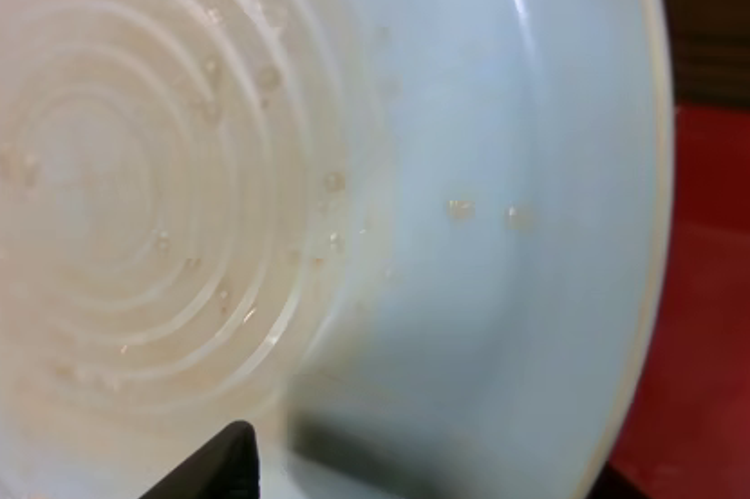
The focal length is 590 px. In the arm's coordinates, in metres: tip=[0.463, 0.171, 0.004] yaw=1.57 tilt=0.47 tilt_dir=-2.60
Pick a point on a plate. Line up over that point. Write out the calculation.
Plate: pixel (277, 183)
Where the gripper would land: (400, 443)
Error right in the picture ≈ -0.023 m
Error up in the picture ≈ 0.043 m
Picture right, in the arm's axes = (cos(yaw), sin(yaw)) = (cos(1.57), sin(1.57)) = (0.001, 1.000)
Picture up, in the arm's axes = (-sin(yaw), cos(yaw)) = (-1.000, 0.001)
Move = error right * picture right + error up * picture up = -0.023 * (0.001, 1.000) + 0.043 * (-1.000, 0.001) = (-0.043, -0.023) m
New position = tip + move = (0.463, 0.171) + (-0.043, -0.023) = (0.420, 0.148) m
Length of the move = sqrt((-0.043)^2 + (-0.023)^2) = 0.049 m
Lined up to begin with (within 0.02 m)? 0.049 >= 0.02, so no
